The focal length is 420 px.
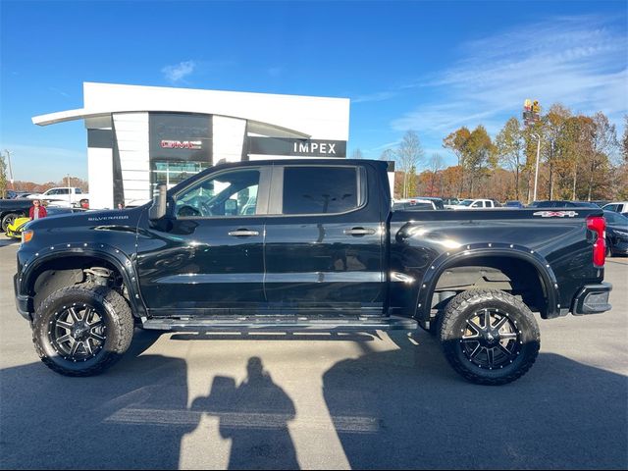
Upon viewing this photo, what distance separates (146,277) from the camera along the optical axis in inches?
159

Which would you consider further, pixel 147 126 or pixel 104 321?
pixel 147 126

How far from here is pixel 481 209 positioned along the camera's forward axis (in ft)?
13.5

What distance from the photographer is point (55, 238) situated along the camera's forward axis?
13.3 ft

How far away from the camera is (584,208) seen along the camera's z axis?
404cm

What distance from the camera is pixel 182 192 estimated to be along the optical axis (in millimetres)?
4199

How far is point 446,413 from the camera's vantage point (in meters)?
3.39

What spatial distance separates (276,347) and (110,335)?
1.78 metres

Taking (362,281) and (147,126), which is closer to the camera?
(362,281)

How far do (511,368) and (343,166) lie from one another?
255 cm

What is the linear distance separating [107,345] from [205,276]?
116 centimetres

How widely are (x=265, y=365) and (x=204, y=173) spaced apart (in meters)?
2.08

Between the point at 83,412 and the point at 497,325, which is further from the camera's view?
the point at 497,325

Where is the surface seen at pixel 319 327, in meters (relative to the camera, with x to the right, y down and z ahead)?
(0.05, 0.86, 3.91)

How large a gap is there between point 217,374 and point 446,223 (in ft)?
8.80

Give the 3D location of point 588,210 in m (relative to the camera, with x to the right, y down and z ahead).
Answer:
(2.63, -0.24, 3.99)

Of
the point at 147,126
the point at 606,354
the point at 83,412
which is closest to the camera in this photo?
the point at 83,412

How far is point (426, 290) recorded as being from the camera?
156 inches

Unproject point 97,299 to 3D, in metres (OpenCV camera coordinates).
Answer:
(-2.09, 0.62, 4.01)

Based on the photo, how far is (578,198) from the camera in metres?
40.1

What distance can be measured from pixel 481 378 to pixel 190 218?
3.18 m

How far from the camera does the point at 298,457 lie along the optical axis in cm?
279

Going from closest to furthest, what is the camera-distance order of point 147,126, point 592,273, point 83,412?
1. point 83,412
2. point 592,273
3. point 147,126
